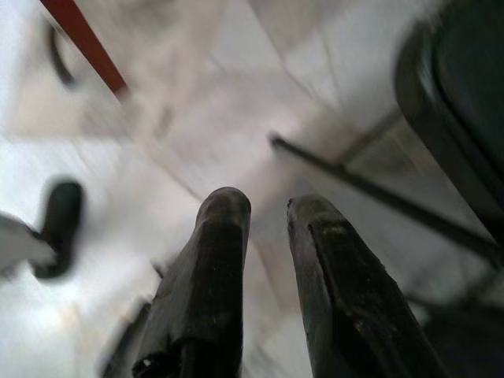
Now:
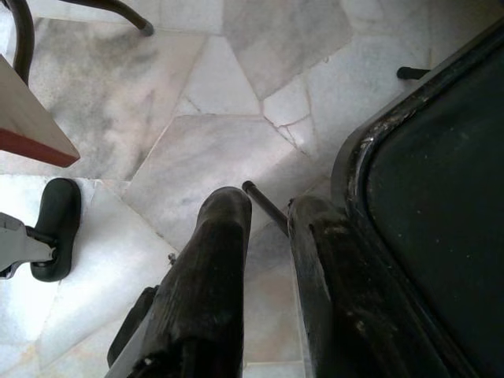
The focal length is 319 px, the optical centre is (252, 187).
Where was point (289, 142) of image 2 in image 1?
[312, 97]
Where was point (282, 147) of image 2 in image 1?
[305, 102]
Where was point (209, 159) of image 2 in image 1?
[236, 116]
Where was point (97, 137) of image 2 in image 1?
[124, 99]
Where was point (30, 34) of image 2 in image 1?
out of view
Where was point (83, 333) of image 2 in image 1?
[123, 293]
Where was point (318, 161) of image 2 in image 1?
[341, 113]
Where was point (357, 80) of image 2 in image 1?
[375, 32]
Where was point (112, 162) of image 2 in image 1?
[140, 124]
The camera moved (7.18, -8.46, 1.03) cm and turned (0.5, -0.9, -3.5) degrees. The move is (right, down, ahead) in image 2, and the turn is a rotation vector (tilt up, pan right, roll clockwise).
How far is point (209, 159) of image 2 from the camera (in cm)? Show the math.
Same point in image 1: (236, 116)
Lens distortion: small
Corrected for the turn = (236, 116) rotated by (-0.5, 0.9, 3.5) degrees = (245, 118)
Parallax in y = 118 − 159 = -41 px
Pixels from centre = 118 − 187 = -69 px
Depth = (focal length × move down − pixels from centre × move ahead) / parallax = (319 × (-8.46) − (-69) × 1.03) / (-41) = (-2698.74 − (-71.07)) / (-41) = -2627.67 / (-41) = 64.1 cm
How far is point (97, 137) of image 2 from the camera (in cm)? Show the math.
Same point in image 1: (124, 99)
Lens distortion: small
Corrected for the turn = (124, 99) rotated by (-0.5, 0.9, 3.5) degrees = (136, 95)
Parallax in y = 95 − 137 = -42 px
Pixels from centre = 95 − 187 = -92 px
Depth = (focal length × move down − pixels from centre × move ahead) / parallax = (319 × (-8.46) − (-92) × 1.03) / (-42) = (-2698.74 − (-94.76)) / (-42) = -2603.98 / (-42) = 62.0 cm
